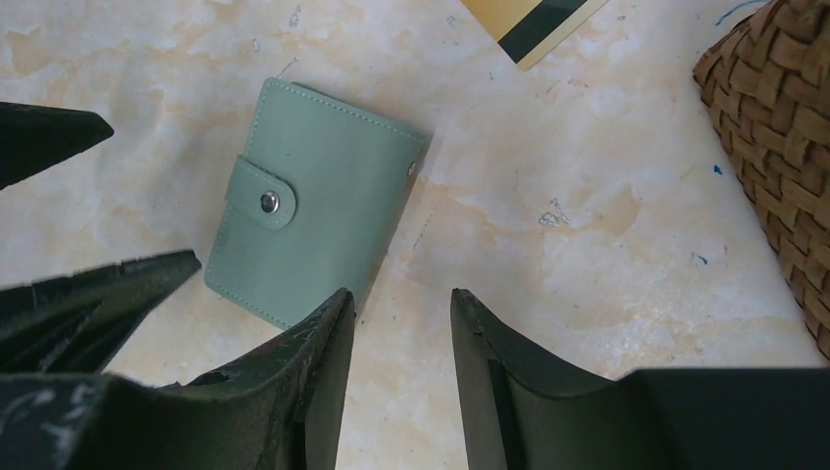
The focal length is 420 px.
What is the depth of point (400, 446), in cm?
20.3
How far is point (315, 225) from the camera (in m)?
0.187
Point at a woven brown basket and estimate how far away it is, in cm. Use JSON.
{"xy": [761, 78], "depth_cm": 11.6}
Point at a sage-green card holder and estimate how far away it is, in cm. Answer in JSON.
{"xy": [315, 195], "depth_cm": 18.7}
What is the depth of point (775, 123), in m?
0.117
